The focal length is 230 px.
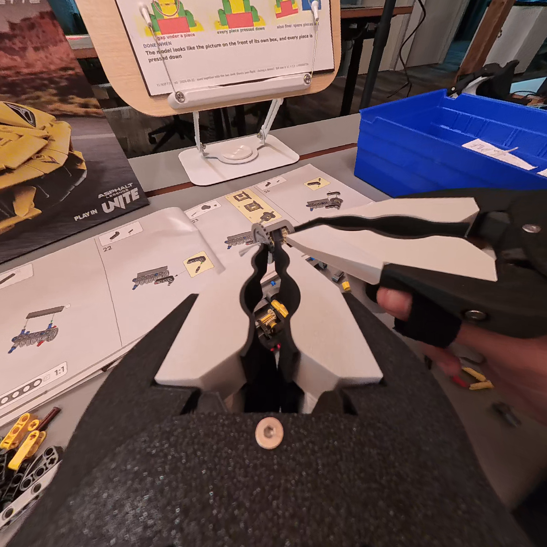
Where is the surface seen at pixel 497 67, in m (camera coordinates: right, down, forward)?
(0.485, -0.446, 0.496)

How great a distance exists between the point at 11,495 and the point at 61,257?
238 millimetres

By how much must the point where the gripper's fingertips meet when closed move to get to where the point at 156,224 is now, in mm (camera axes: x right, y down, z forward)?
(-165, -56, 173)

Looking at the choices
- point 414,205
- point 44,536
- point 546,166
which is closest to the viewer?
point 44,536

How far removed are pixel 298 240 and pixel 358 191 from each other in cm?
30.9

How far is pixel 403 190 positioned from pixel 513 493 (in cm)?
34.3

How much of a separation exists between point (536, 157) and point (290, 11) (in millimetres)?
422

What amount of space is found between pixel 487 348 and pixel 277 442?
11.0 cm

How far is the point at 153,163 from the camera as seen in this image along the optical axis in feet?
1.56

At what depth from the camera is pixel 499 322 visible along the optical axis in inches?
3.36

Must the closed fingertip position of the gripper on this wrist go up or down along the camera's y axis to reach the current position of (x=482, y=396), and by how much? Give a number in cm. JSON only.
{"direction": "down", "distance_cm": 11.7}

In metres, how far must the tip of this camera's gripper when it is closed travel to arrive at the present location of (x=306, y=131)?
0.55

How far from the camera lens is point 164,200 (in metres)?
0.39

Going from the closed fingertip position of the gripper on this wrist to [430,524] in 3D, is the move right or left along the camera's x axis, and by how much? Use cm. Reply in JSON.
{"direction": "right", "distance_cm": 2.6}

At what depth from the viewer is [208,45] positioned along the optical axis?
0.989 ft

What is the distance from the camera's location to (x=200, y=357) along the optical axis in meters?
0.07

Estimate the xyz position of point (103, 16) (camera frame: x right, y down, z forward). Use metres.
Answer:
(-0.194, -0.293, 0.262)

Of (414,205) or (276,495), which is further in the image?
(414,205)

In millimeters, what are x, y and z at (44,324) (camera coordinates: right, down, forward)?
(-239, 53, 240)

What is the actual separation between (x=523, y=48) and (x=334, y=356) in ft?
18.39

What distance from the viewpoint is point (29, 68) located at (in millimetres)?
231

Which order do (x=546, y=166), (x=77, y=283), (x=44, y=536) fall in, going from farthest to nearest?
(x=546, y=166), (x=77, y=283), (x=44, y=536)

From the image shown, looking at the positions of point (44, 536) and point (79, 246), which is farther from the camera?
point (79, 246)

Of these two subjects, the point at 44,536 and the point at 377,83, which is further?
the point at 377,83

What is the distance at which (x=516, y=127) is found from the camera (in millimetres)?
357

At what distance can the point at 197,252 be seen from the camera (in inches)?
11.29

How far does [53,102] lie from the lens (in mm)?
252
